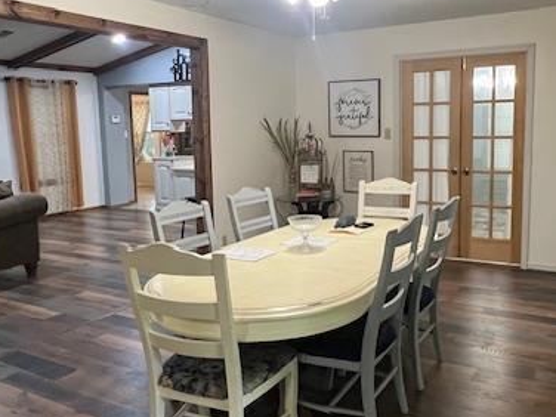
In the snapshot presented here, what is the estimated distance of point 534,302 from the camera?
149 inches

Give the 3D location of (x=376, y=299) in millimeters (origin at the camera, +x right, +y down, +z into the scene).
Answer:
(387, 353, 1996)

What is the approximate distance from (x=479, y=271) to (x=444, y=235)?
7.18ft

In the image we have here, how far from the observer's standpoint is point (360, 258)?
2.46m

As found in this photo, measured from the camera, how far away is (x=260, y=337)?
1.81 meters

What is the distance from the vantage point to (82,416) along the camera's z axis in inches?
102

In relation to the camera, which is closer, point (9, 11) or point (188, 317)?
point (188, 317)

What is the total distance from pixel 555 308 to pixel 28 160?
281 inches

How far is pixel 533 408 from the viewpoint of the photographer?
242cm

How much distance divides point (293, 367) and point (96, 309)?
2422 mm

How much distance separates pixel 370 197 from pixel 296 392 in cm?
360

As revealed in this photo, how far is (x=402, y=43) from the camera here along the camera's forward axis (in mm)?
4968

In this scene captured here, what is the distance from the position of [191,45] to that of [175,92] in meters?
3.71

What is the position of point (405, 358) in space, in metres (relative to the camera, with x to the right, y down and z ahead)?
(0.76, 0.89, 3.04)

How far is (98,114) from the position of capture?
877 centimetres

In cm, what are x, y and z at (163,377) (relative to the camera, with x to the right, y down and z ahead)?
(-43, 65, 204)

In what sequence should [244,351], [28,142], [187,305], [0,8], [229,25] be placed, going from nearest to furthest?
[187,305], [244,351], [0,8], [229,25], [28,142]

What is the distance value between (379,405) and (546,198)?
2927mm

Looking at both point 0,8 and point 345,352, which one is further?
point 0,8

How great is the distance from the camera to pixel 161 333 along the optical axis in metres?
2.01

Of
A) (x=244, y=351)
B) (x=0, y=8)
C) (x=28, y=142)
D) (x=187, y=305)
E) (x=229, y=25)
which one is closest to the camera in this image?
(x=187, y=305)

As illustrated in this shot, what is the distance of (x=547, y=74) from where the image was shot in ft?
14.1

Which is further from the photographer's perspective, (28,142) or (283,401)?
(28,142)
